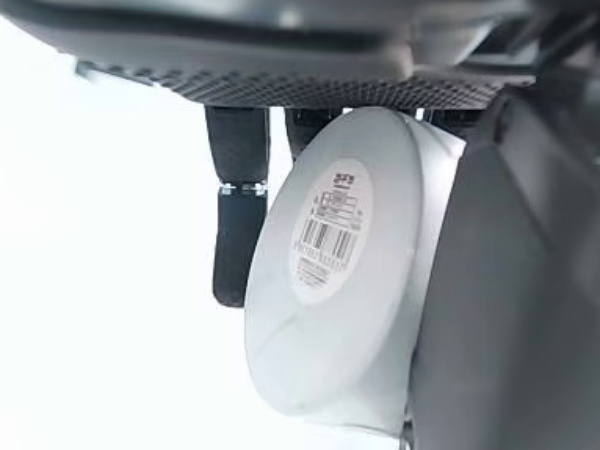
How far back from the lens is the spot at pixel column 403, row 228 (cm)? Tell me briefly. -> 7 centimeters or so.
Report the depth value at the spot at pixel column 392, row 348. (in cm) Tell me briefly. -> Somewhere near 7 centimeters.
Next: the spot at pixel column 534, row 439 or the spot at pixel column 332, row 364, which is closer to the camera? Tell me briefly. -> The spot at pixel column 534, row 439, it seems.
What distance is the spot at pixel column 483, row 79 from the camera at (cm)? Tell me briefly. -> Depth: 6 centimeters.
Give the 3D distance separating the spot at pixel column 408, row 435 and the spot at pixel column 403, row 228. (in cm) Tell me briefly. -> About 3 centimeters.
Looking at this photo, what's the depth of the spot at pixel column 552, row 8 (cm)? Tell me briefly. -> Depth: 4 centimeters.
Distance of the spot at pixel column 408, row 435 from the lens (cm)? Tell me briefly. -> 7 centimeters or so.
